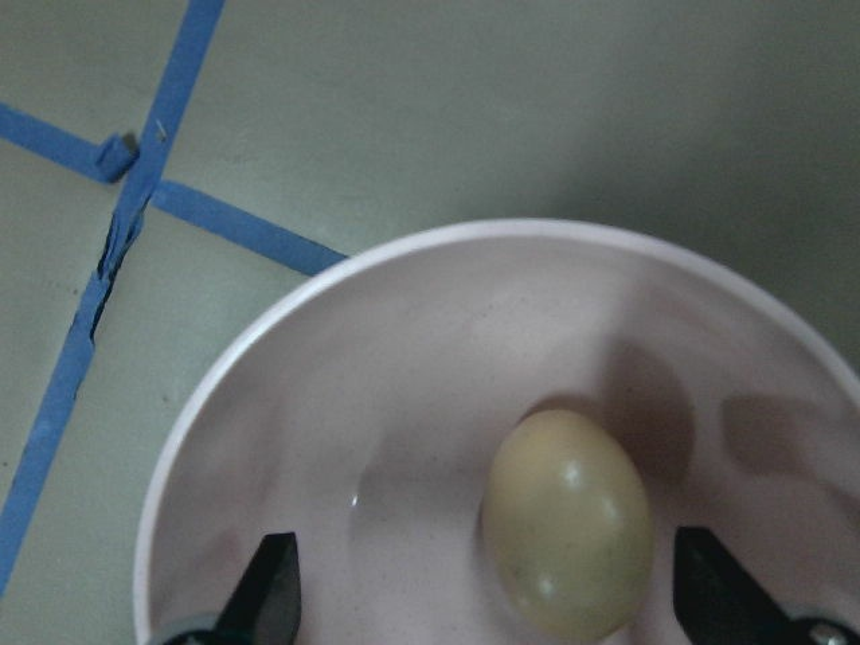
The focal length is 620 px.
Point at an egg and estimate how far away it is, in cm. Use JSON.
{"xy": [566, 513], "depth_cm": 14.4}
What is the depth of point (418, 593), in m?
0.184
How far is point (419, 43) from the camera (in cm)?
18.0
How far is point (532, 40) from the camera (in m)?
0.177
